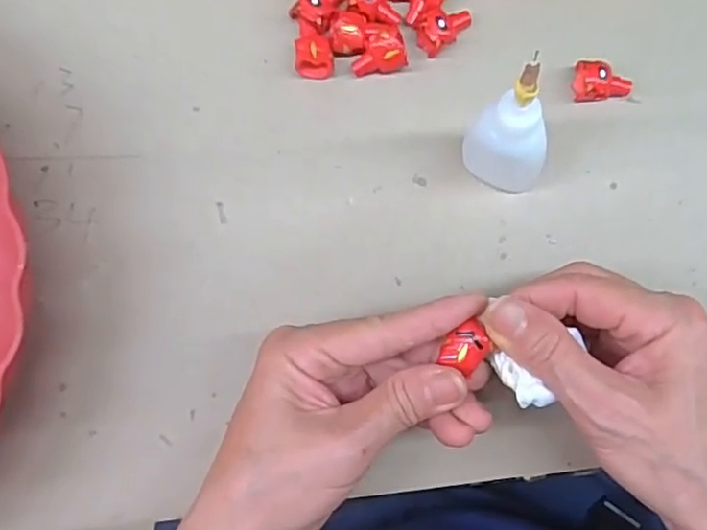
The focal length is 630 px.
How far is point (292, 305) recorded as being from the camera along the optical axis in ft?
0.960

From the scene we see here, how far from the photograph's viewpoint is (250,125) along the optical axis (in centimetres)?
30.5

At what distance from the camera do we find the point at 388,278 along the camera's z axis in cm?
29.2

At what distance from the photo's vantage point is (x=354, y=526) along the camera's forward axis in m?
0.433

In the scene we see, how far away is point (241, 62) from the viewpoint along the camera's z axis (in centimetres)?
30.9

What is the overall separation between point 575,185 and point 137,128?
202mm

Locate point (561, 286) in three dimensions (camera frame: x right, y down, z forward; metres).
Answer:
(0.080, 0.008, 0.235)

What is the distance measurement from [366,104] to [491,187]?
69mm

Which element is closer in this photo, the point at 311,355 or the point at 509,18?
the point at 311,355

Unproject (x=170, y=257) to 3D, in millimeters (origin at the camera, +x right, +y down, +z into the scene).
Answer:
(-81, -2, 300)

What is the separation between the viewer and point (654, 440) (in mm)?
203

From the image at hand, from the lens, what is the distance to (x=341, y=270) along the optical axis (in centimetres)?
29.3

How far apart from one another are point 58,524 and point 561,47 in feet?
1.038

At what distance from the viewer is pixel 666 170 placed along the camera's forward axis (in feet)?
0.955

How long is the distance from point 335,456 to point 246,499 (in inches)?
1.40

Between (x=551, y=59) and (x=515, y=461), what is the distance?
0.190 metres

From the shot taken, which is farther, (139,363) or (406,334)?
(139,363)

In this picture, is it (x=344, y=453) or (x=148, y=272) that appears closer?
(x=344, y=453)

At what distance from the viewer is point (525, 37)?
302 millimetres

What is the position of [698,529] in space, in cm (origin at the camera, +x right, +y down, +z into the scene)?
(12.2, 9.3, 20.4)

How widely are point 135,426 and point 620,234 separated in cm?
24.0
